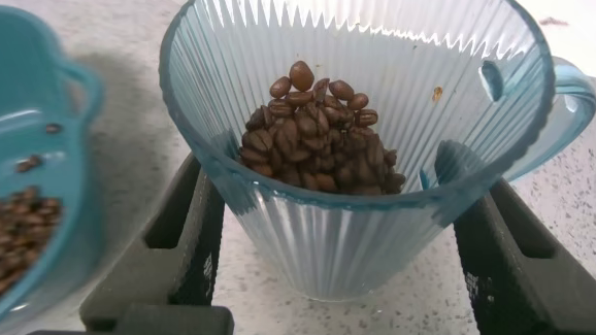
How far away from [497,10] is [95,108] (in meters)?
0.184

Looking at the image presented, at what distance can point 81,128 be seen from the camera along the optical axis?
17.0 cm

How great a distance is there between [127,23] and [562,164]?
1.310ft

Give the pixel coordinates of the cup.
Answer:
(357, 130)

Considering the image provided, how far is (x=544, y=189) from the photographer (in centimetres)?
23.8

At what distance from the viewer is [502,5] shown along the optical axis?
9.0 centimetres

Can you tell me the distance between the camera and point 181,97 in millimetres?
83

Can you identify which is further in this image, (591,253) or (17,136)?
(17,136)

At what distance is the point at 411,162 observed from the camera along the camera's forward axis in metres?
0.139

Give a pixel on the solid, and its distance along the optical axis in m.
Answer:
[316, 130], 0.124 m

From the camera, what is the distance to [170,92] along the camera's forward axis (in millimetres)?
78

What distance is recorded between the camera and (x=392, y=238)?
74 mm

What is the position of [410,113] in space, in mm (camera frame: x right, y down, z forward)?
(46, -22, 133)

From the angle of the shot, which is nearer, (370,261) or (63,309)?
(370,261)

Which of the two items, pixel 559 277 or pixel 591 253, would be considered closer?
pixel 559 277

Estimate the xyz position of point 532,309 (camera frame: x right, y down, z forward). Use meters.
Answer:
(0.048, 0.029, 0.066)

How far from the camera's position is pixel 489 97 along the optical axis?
0.316ft

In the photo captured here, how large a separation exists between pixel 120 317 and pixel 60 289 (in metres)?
0.147
